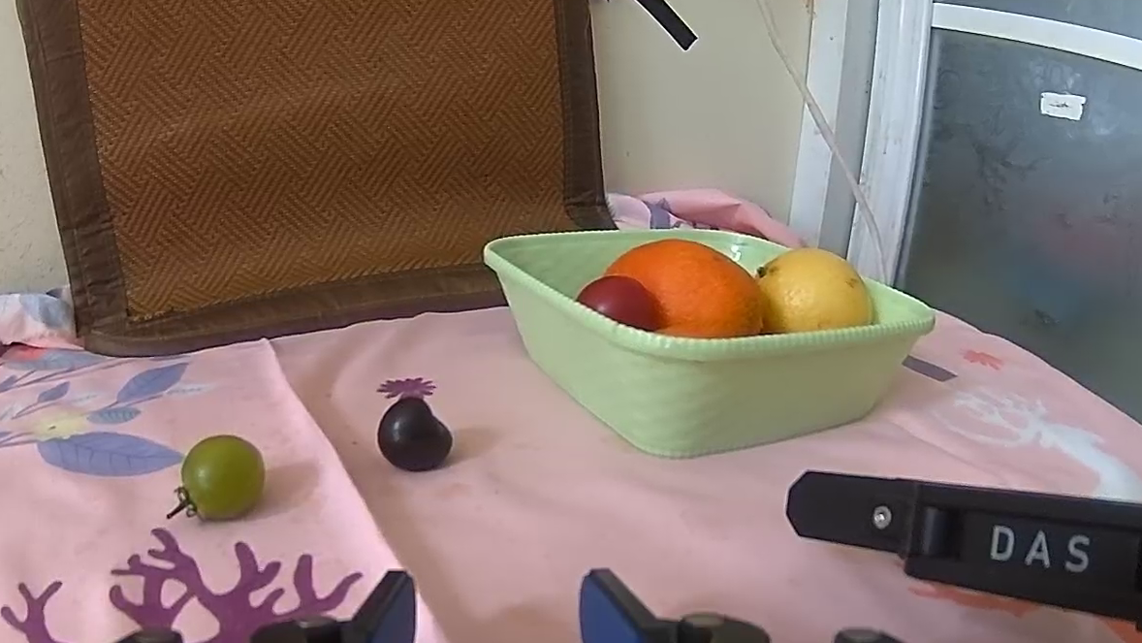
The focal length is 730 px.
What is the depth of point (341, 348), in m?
0.354
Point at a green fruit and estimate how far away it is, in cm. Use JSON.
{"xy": [223, 476], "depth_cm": 21.6}
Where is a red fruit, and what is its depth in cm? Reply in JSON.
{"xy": [618, 299], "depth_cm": 26.9}
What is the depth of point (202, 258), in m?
0.437
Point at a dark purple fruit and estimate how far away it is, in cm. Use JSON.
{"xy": [414, 434], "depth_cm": 25.0}
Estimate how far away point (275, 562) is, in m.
0.206
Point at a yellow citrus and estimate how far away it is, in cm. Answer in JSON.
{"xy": [817, 288], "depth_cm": 30.0}
